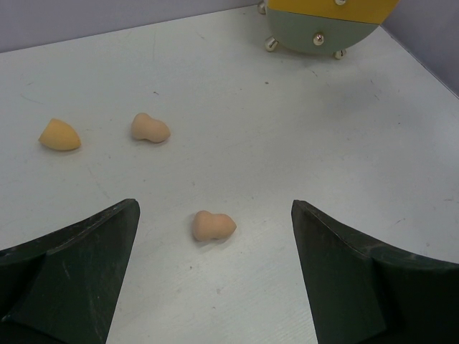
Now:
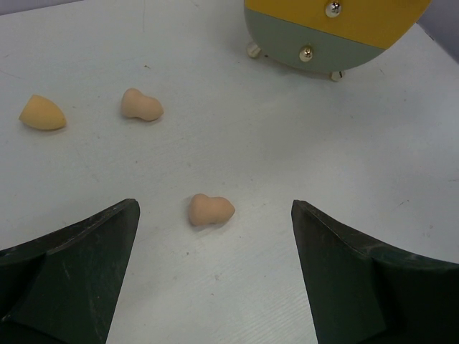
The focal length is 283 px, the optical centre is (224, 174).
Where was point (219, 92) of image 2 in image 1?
[222, 116]
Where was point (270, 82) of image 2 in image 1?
[270, 107]
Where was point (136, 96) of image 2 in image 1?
[145, 120]
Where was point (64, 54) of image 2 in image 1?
[80, 82]
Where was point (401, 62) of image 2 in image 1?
[395, 88]
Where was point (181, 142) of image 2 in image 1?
[186, 162]
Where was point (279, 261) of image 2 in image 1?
[279, 277]
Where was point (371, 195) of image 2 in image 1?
[368, 213]
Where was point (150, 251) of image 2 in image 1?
[156, 265]
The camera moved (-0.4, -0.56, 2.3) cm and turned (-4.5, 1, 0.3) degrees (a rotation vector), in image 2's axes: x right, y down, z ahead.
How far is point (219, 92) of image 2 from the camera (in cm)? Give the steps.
In image 1: (222, 116)
Lens distortion: small
With the camera's turn undone = (222, 116) rotated by (4.5, -1, -0.3) degrees = (217, 92)
Parallax in x = 217 - 219 = -2 px, too small to triangulate
Estimated depth ≈ 44.4 cm
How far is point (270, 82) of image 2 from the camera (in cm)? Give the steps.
In image 1: (270, 107)
Lens distortion: small
With the camera's turn undone = (270, 107) rotated by (4.5, -1, -0.3) degrees = (265, 83)
Parallax in x = 265 - 270 = -5 px, too small to triangulate
Estimated depth ≈ 47.0 cm
